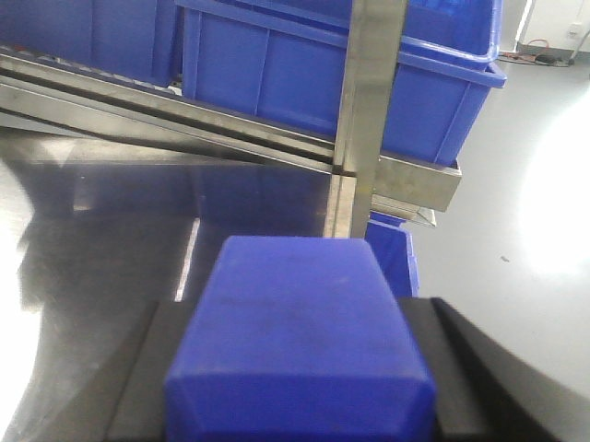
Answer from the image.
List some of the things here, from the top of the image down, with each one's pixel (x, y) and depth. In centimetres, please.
1. blue plastic bin: [458, 32]; 82.9 cm
2. blue plastic bin: [138, 40]; 73.3 cm
3. blue plastic bin: [289, 70]; 67.0 cm
4. metal shelf frame: [364, 180]; 65.4 cm

